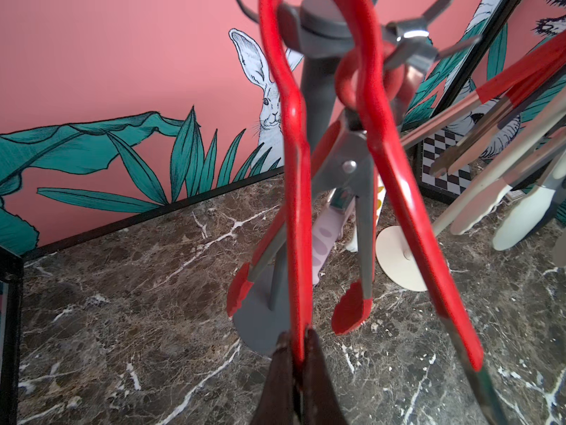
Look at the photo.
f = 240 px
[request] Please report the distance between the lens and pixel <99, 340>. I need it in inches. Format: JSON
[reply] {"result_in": 14.9}
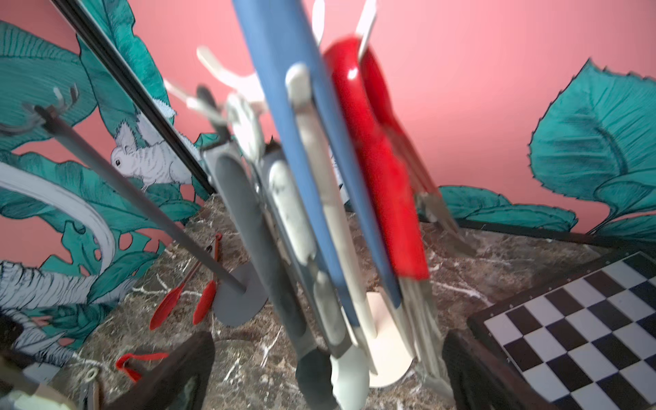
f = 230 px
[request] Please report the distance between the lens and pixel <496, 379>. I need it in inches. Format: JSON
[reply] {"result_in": 2.6}
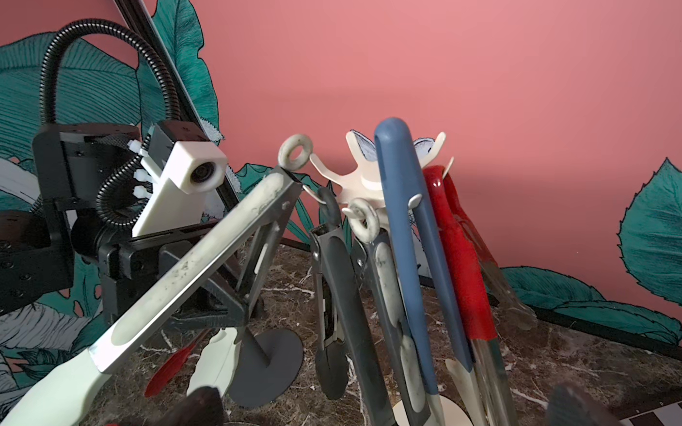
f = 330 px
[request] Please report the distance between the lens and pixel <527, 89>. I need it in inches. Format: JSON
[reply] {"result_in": 15.6}
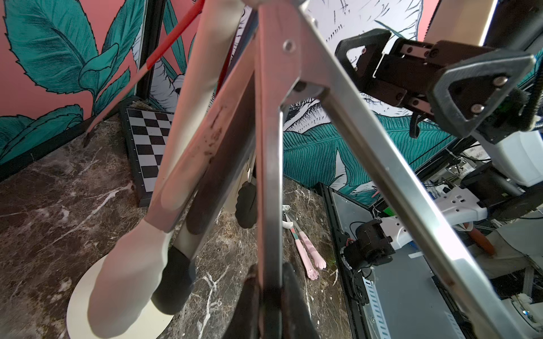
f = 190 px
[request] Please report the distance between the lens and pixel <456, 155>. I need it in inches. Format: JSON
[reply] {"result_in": 27.4}
